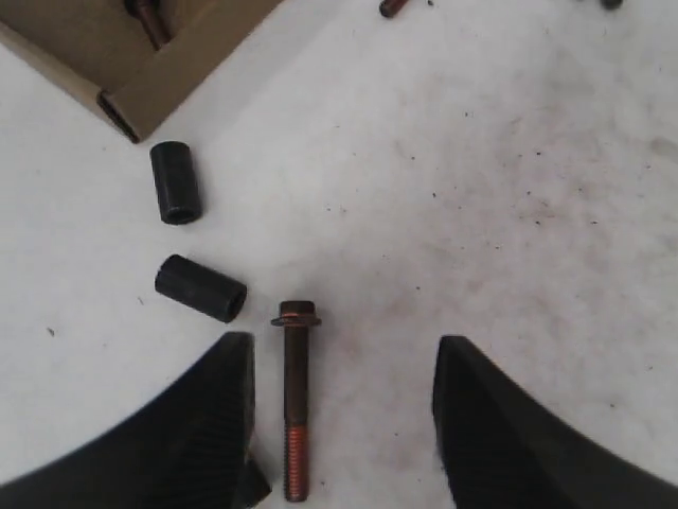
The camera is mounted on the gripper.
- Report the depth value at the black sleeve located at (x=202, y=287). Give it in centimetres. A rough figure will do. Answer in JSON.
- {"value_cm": 21}
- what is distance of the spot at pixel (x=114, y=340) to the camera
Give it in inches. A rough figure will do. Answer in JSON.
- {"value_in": 9}
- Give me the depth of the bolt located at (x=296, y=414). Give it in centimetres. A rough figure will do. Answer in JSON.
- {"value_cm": 20}
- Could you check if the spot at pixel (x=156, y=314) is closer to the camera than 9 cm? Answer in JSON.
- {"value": false}
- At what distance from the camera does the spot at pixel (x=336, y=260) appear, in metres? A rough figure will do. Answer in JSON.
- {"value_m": 0.23}
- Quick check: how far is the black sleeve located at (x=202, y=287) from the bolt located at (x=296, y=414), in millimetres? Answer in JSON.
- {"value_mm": 62}
